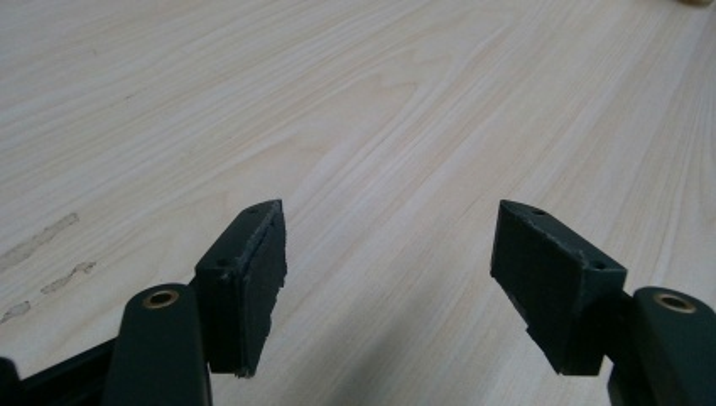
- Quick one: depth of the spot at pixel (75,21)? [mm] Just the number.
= 242
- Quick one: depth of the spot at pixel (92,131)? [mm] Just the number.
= 187
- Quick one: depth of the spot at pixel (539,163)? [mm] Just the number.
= 196
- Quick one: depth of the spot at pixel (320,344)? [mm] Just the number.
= 135
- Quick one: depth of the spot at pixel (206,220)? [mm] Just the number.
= 162
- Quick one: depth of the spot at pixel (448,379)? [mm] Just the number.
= 131
